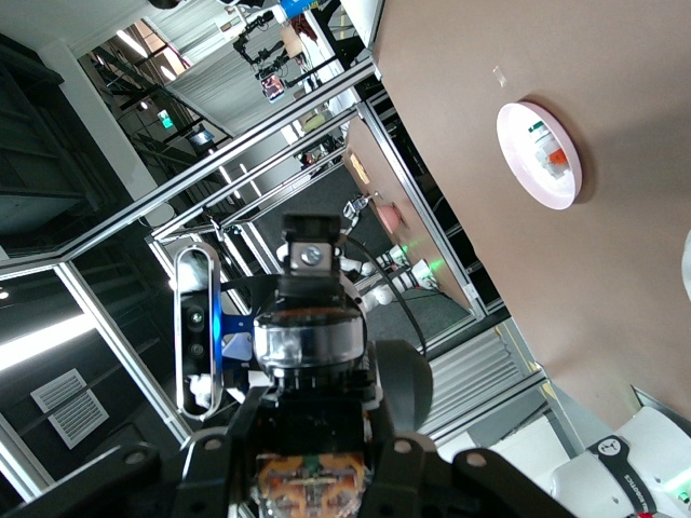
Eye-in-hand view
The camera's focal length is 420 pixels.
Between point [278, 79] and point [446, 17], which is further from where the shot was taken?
point [278, 79]
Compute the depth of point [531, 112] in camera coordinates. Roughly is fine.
~59 cm
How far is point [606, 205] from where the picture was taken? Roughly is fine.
~57 cm
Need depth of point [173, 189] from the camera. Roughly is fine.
~131 cm
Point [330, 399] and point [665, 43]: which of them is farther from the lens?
point [665, 43]
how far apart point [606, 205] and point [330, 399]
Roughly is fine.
~58 cm
